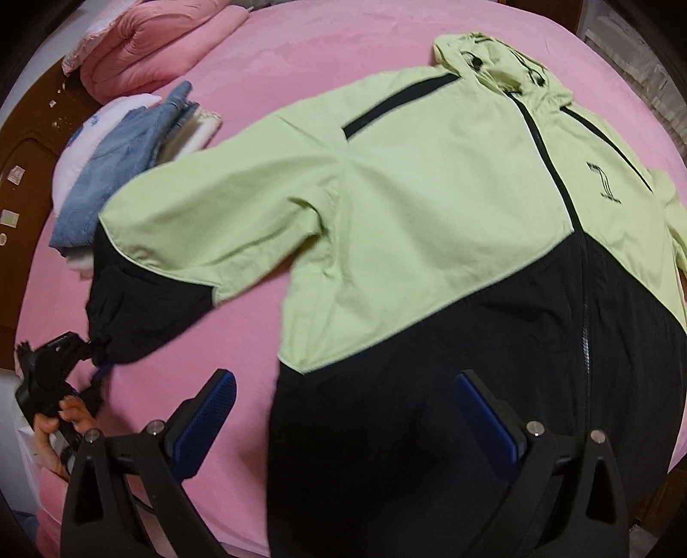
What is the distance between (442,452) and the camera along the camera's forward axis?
0.167 metres

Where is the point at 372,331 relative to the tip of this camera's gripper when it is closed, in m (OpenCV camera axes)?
(0.018, -0.009, 0.063)

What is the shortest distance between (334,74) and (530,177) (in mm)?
313

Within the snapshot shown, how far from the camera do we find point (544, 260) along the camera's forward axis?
191 millimetres

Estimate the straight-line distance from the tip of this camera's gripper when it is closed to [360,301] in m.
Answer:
0.077

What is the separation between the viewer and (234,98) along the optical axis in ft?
1.089

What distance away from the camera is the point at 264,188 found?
244 millimetres

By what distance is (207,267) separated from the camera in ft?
0.780

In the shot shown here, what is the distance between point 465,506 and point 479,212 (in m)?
0.249

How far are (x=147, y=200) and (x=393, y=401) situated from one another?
0.315m

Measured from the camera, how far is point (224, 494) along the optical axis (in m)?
0.180

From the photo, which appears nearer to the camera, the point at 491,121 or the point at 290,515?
the point at 290,515

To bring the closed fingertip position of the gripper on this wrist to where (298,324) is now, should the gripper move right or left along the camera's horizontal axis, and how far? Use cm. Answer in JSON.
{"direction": "left", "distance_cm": 3.9}

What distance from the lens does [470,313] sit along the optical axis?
19.3 centimetres

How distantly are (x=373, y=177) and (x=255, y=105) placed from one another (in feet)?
0.832

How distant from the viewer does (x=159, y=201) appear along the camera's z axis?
0.715ft

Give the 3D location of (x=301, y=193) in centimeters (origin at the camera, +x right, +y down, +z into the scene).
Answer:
(-4.3, -9.6, 23.5)

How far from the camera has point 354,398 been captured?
190mm

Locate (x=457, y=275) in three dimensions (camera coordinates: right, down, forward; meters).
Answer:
(0.085, -0.014, 0.189)

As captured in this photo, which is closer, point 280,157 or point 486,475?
point 486,475

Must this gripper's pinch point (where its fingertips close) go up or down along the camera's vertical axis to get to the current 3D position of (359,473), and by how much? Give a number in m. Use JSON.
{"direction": "down", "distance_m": 0.105}

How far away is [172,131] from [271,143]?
0.565 ft

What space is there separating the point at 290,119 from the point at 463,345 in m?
0.320

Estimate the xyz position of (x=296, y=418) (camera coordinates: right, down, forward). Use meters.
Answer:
(-0.040, 0.099, 0.192)
